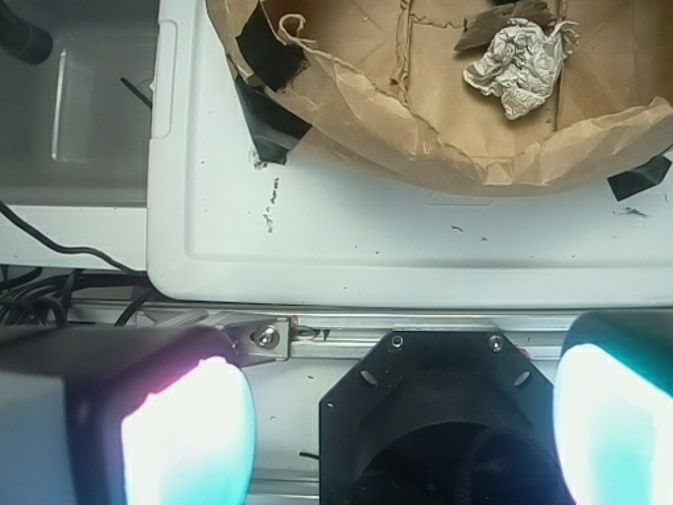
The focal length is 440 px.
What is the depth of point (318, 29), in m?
0.29
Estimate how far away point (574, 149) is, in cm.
16.1
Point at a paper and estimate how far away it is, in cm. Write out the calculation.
Pixel: (520, 65)
Opposite edges: (497, 33), (554, 82)
Size in the image = sqrt((554 - 497)**2 + (82 - 33)**2) = 75 px
True size ~ 4.5 cm
Depth = focal length * true size / size in the image = 440 * 4.5 / 75 = 26.4 cm
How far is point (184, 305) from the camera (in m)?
0.29
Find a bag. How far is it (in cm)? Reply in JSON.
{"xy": [420, 149], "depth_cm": 15.8}
